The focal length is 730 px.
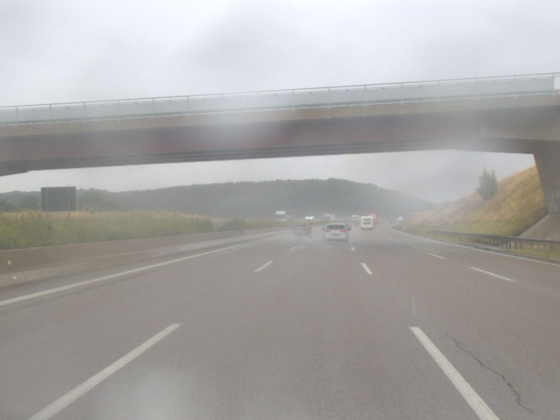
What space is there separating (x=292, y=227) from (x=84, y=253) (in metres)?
48.6

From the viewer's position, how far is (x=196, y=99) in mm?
46784

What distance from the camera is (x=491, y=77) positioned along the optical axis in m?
43.0

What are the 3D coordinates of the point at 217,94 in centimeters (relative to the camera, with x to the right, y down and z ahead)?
(-384, -687, 4641)

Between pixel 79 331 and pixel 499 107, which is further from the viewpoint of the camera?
pixel 499 107

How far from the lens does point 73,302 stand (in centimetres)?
1399

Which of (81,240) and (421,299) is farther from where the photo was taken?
(81,240)

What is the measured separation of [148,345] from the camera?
9.13m

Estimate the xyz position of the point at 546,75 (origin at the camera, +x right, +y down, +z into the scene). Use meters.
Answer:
(15.77, -7.58, 42.29)

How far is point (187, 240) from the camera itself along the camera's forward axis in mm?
37031

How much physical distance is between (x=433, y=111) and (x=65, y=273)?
2901 cm

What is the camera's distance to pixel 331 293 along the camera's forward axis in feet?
50.1

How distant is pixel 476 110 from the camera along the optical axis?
44084 millimetres

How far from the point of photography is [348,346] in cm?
890

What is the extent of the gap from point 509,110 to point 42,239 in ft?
105

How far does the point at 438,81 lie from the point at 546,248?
13.4 meters

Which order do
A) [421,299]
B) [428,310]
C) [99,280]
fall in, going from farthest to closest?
[99,280] → [421,299] → [428,310]

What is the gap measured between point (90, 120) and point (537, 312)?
40.1 meters

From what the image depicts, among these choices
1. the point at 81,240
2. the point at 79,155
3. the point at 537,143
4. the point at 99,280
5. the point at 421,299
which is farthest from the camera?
the point at 79,155

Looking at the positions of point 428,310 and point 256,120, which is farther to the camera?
point 256,120

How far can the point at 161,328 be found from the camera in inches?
416

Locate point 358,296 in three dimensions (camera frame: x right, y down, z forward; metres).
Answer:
(1.60, 1.69, 14.83)

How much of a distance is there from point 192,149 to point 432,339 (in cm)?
3999
